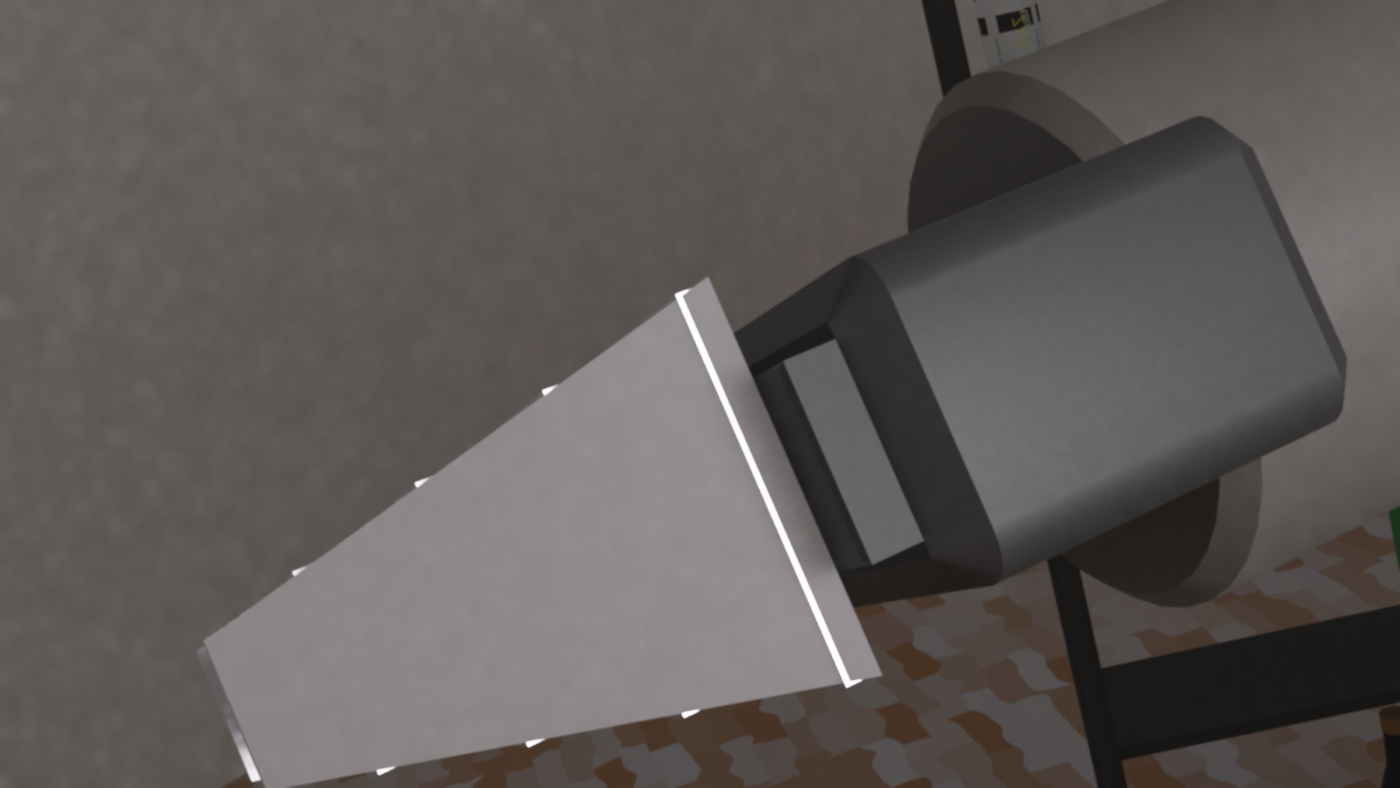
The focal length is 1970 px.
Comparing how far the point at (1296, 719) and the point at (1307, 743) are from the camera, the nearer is the point at (1296, 719).
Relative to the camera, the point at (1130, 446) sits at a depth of 0.5 ft.
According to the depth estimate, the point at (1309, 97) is 0.7 ft from the camera.
